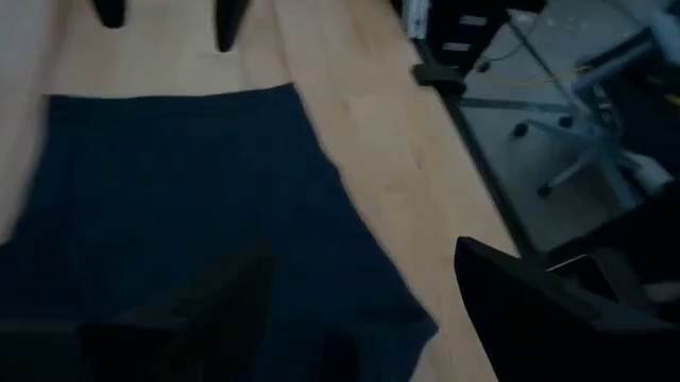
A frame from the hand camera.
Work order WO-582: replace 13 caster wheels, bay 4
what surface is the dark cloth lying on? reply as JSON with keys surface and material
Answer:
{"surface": "table", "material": "light wood"}
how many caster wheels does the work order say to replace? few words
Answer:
13 caster wheels
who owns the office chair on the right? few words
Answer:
Can't tell from the photo.
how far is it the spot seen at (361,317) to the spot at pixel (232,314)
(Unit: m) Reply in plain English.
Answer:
approx 0.15 meters
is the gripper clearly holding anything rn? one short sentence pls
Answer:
No, I can't see anything clearly held in the gripper.
